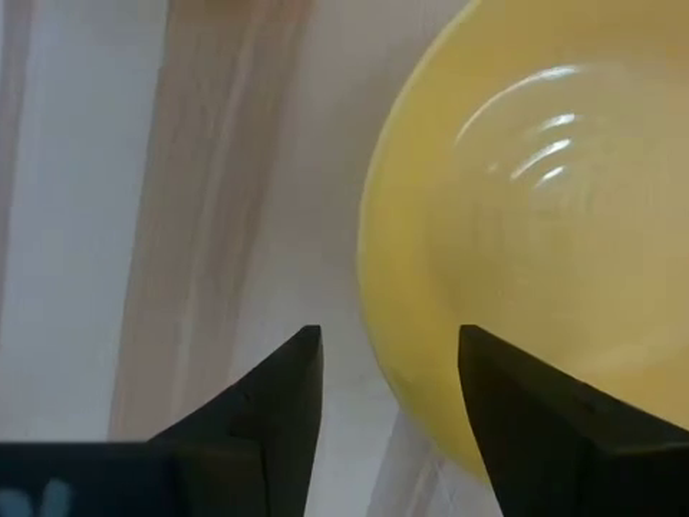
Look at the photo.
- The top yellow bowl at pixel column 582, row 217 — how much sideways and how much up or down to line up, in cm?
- 5.4 centimeters right, 2.2 centimeters up
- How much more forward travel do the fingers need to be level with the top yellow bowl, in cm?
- approx. 2.8 centimeters
